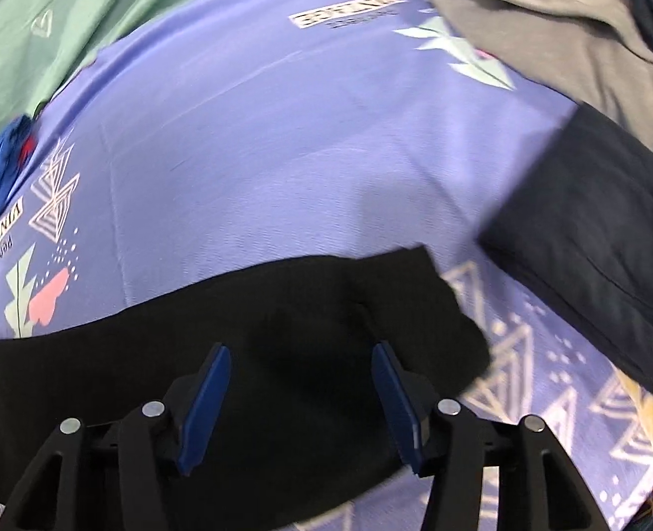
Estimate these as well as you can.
Q: Depth ordering question: the purple patterned sheet at (283, 120) in front of the surface at (326, 185) relative to the camera? True or false?
A: false
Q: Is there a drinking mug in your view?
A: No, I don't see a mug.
Q: Depth check: which is nearer the camera, the surface at (241, 246) or the pants at (274, 402)?
A: pants at (274, 402)
Q: How much distance lies between the pants at (274, 402) and the purple patterned sheet at (283, 120), point to point, in meters?
A: 0.226
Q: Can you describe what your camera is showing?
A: My gripper fingers are over a black piece of fabric lying on a purple patterned sheet, with other dark, beige, green and blue fabrics around the edges.
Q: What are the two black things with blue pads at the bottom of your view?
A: They are the fingers of my gripper.
Q: How far does the surface at (86, 310) lie from the point of view of this shot, in meters?
A: 0.215
